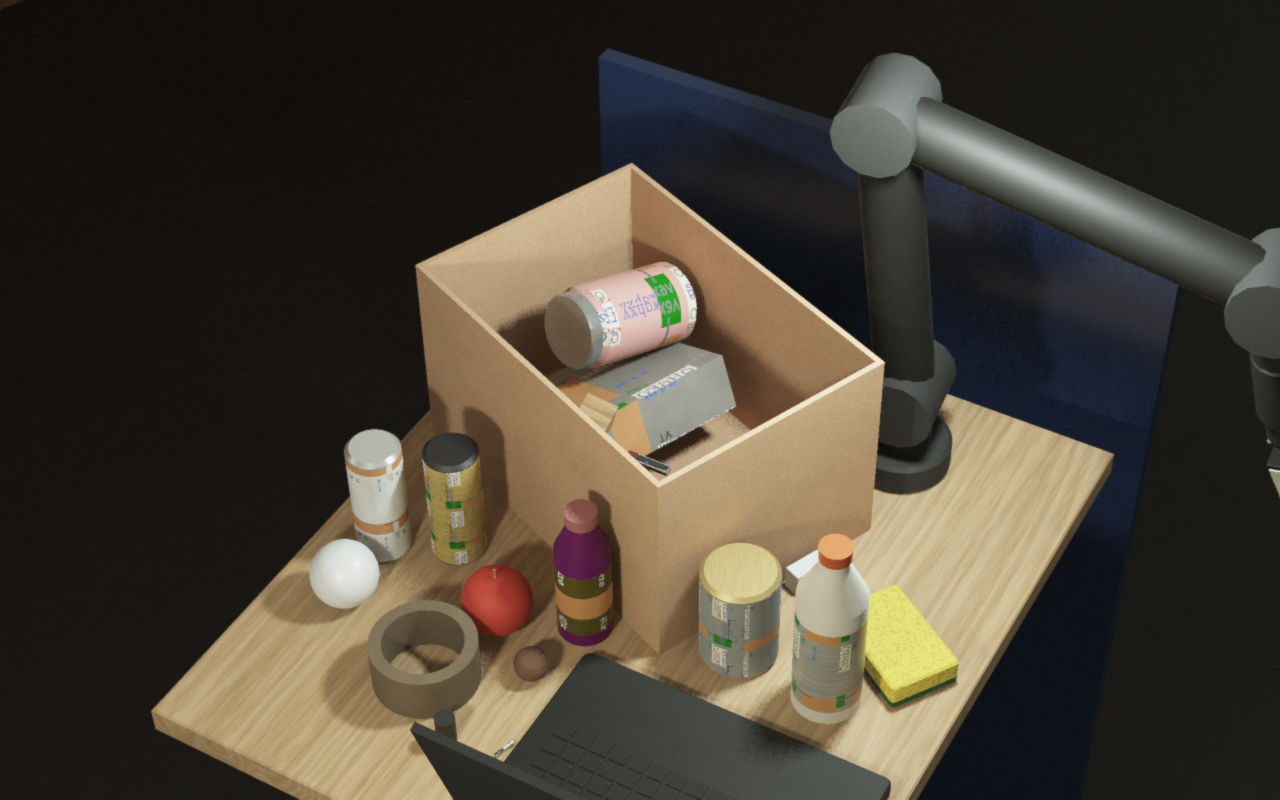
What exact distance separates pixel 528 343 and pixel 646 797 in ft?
1.826

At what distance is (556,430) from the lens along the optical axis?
2.067 m

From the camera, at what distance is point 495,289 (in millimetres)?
2251

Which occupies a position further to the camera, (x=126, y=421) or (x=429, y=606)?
(x=126, y=421)

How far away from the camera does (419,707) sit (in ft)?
6.672

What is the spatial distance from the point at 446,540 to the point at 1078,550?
30.26 inches

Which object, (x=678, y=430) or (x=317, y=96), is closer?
(x=678, y=430)

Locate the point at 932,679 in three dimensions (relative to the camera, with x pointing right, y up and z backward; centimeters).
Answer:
(26.4, -25.2, -204.7)

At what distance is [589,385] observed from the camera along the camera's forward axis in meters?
2.244

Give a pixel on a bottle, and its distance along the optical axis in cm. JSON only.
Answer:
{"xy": [830, 635], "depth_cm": 195.3}

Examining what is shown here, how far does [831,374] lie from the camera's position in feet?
6.999

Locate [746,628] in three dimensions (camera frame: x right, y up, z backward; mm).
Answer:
(95, -204, -2022)

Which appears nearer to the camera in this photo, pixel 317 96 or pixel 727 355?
pixel 727 355

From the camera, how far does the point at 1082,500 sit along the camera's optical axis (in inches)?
87.99

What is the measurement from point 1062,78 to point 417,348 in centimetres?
138.8

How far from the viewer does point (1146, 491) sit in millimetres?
3488

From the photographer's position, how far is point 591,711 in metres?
2.033

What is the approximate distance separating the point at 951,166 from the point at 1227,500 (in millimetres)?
1667
